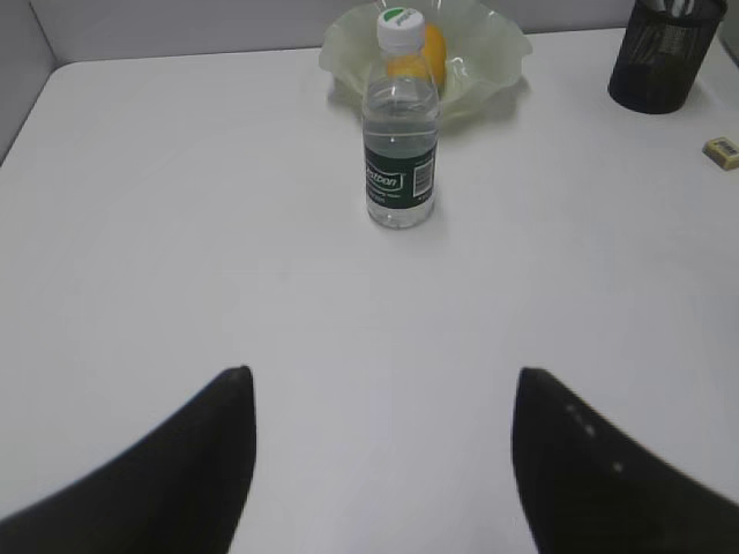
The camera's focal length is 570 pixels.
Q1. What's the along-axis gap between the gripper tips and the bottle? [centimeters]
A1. Approximately 31.9 centimeters

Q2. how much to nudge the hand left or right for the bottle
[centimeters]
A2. 1.8 centimeters to the right

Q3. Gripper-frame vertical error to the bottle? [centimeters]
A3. 3.5 centimeters up

